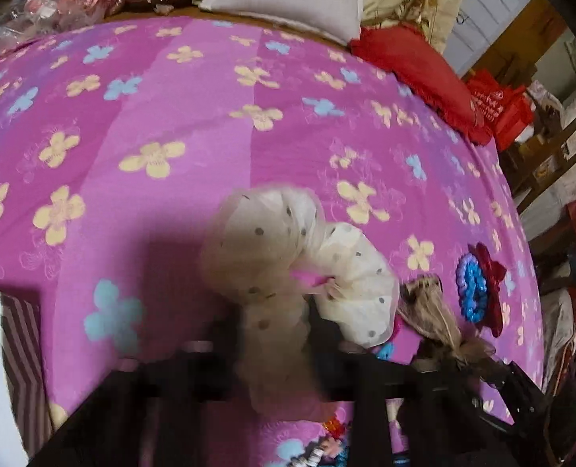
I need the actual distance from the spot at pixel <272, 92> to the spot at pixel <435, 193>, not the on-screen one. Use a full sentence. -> The vector from the spot at pixel <272, 92> to the spot at pixel <435, 193> has a length of 210 millimetres.
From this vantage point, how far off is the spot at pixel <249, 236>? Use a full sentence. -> The distance from the camera to the spot at pixel <249, 236> is 107 millimetres.
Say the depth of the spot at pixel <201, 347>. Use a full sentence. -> The distance between the lens and the spot at pixel <201, 347> is 73 millimetres.
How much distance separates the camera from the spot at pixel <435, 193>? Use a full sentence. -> The spot at pixel <435, 193> appears at a camera distance of 246 millimetres.
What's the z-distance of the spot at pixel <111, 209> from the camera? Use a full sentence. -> The range from the camera to the spot at pixel <111, 209> is 118 millimetres.
